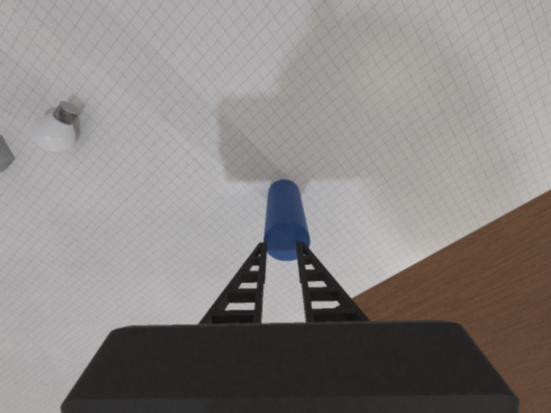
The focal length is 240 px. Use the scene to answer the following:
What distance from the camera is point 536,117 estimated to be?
0.22 metres

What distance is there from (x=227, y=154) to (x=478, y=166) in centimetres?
24.6

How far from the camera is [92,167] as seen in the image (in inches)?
9.47

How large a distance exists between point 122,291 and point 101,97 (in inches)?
9.21

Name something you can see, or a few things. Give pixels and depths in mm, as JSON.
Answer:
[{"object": "cylinder", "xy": [285, 220], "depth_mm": 167}]

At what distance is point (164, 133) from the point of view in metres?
0.23

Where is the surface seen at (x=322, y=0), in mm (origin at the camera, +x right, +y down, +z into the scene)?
(35, -156, 182)

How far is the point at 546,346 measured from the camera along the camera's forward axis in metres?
1.80

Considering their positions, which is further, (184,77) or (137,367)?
(184,77)

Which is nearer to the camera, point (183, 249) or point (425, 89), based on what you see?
point (425, 89)

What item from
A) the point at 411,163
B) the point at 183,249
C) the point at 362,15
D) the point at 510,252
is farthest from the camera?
the point at 510,252

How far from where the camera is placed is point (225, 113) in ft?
0.71

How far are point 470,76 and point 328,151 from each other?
0.426 feet

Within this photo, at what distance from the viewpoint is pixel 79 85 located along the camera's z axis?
208 millimetres

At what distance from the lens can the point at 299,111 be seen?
216 millimetres

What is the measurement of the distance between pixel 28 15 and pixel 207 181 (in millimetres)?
183

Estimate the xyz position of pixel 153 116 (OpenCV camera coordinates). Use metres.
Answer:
(-0.111, -0.082, 0.219)

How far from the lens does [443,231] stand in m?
0.27
